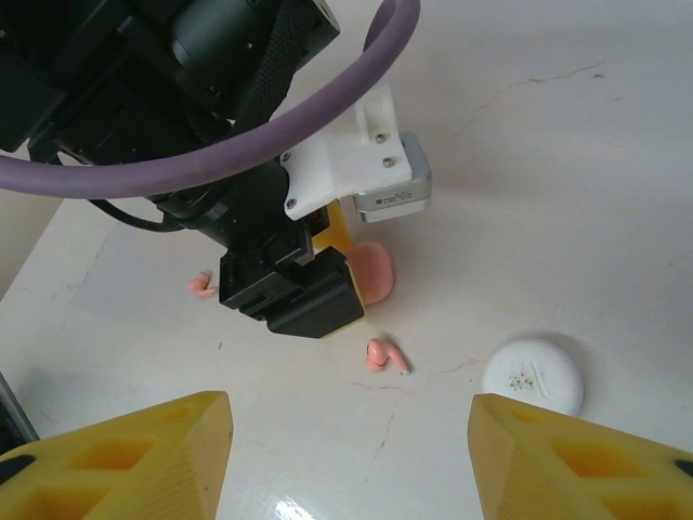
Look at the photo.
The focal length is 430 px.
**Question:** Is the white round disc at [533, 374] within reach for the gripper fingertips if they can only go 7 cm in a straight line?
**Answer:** no

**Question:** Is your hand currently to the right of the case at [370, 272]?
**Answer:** no

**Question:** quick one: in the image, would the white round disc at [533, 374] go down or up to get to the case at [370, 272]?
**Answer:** up

